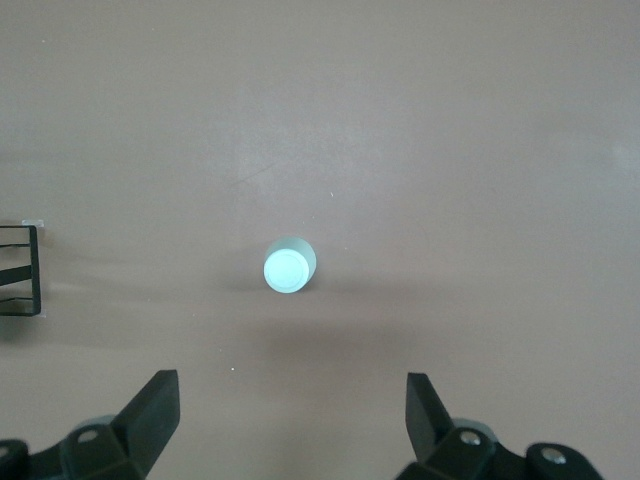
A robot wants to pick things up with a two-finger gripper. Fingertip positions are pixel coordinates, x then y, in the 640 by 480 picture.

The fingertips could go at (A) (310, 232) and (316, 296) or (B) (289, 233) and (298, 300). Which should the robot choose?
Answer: B

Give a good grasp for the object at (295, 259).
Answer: [[262, 252], [316, 275]]

